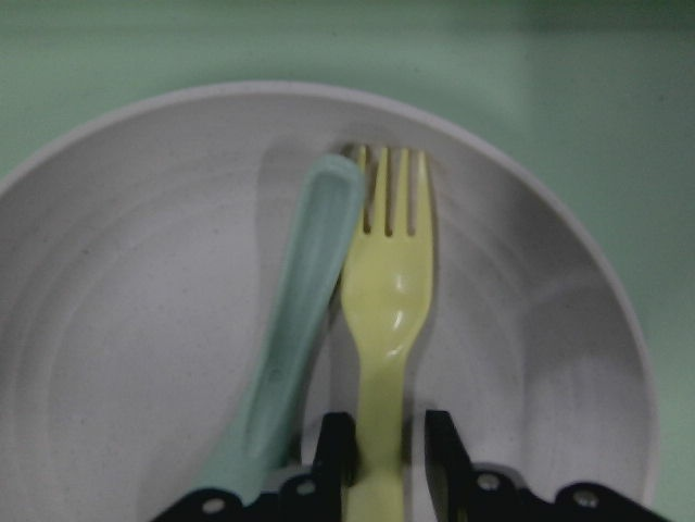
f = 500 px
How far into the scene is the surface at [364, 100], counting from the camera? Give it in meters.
Maybe 0.122 meters.
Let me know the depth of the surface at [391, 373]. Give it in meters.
Roughly 0.144 meters from the viewpoint.
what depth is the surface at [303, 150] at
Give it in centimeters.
Roughly 13.4 centimeters.
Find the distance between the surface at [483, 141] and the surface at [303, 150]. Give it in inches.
Somewhere around 1.8 inches.
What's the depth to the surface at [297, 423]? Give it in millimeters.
Looks like 153 millimeters.
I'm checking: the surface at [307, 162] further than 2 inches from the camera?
Yep
